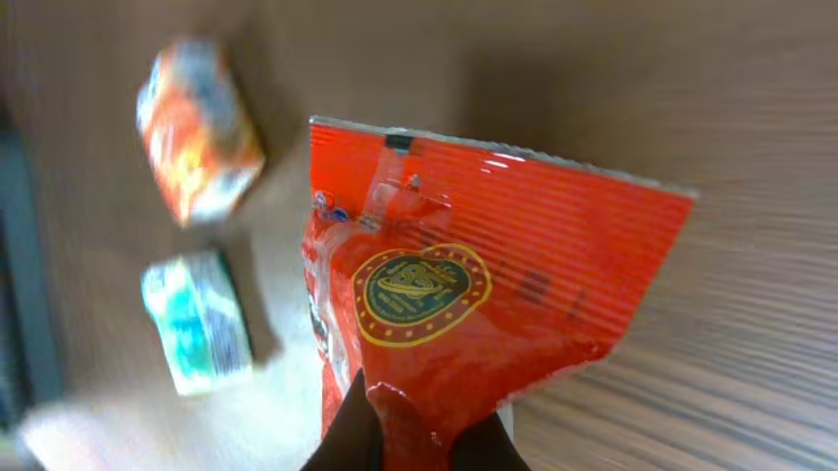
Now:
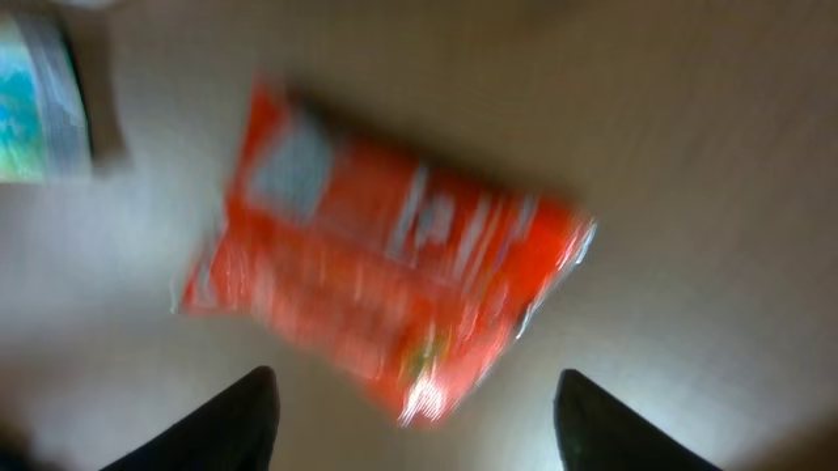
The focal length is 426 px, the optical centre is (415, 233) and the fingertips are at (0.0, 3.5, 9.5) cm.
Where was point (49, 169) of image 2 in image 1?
[214, 373]
